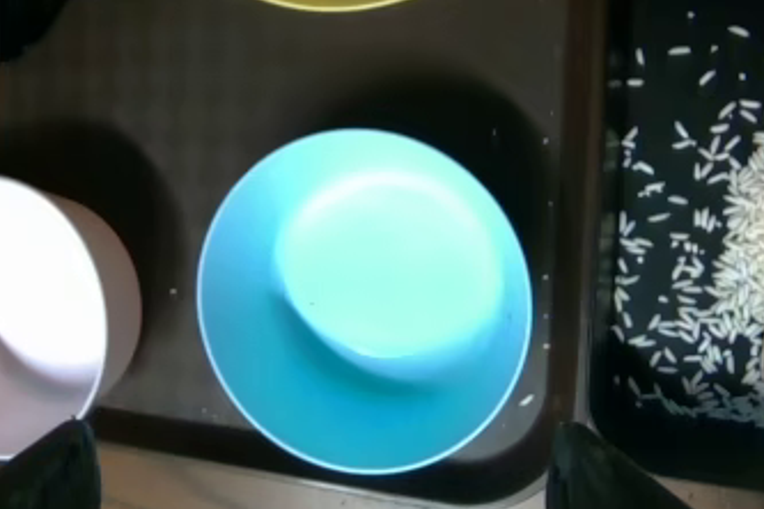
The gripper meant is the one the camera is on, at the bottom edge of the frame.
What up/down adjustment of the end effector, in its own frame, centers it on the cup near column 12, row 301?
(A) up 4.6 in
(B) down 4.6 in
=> (B) down 4.6 in
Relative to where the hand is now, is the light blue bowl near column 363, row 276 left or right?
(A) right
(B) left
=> (A) right
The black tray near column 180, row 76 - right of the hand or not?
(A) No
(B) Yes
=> (A) No
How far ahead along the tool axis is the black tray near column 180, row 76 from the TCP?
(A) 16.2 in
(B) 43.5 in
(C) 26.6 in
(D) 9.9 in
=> (D) 9.9 in
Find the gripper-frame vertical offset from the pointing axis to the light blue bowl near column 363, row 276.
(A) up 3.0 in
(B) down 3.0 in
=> (B) down 3.0 in
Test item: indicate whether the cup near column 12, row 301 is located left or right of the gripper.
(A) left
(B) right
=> (A) left
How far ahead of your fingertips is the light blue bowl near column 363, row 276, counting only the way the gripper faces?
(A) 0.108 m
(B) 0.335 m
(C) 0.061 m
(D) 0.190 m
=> (D) 0.190 m
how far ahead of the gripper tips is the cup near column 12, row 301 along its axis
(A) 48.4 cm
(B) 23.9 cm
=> (B) 23.9 cm
